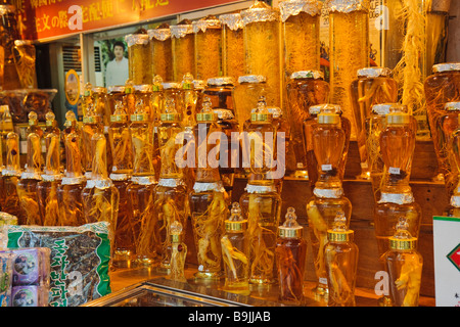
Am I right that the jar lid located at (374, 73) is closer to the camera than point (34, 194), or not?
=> Yes.
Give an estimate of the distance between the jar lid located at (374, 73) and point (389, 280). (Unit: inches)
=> About 30.8 in, straight-line.
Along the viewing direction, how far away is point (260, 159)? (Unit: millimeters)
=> 2871 mm, roughly.
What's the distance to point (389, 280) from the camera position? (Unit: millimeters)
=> About 2555 mm.
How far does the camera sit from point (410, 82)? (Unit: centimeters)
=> It's about 317.8 cm away.
